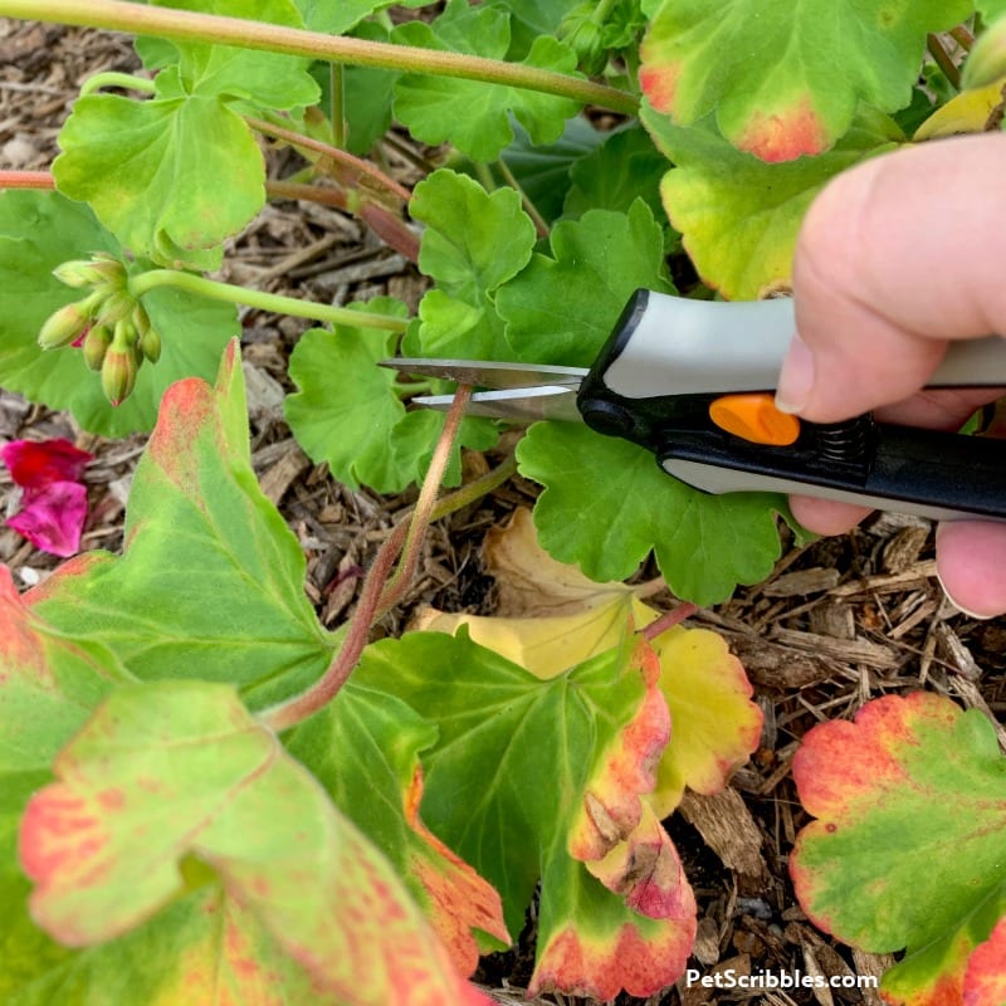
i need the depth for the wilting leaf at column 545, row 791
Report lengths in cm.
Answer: Approximately 33.5 cm.
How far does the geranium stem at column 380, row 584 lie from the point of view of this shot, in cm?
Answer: Approximately 31.8 cm.
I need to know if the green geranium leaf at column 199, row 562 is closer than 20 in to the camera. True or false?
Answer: True.
